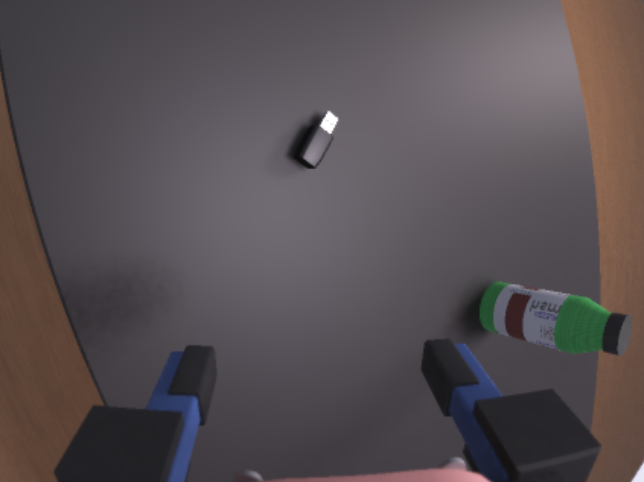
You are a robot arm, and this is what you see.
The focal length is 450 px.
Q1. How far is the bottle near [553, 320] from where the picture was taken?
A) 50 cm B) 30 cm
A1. B)

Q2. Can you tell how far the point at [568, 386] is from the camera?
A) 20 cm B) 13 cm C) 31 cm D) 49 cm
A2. D)

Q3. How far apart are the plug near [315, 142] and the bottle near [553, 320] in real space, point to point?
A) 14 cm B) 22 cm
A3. B)

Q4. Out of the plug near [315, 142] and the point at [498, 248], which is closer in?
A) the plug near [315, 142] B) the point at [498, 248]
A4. A)

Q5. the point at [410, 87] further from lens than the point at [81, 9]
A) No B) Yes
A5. B)

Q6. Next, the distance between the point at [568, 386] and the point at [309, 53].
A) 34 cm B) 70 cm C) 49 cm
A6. C)

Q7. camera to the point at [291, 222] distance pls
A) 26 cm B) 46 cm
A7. A)

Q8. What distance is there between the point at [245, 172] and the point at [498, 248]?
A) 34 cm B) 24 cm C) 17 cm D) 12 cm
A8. B)

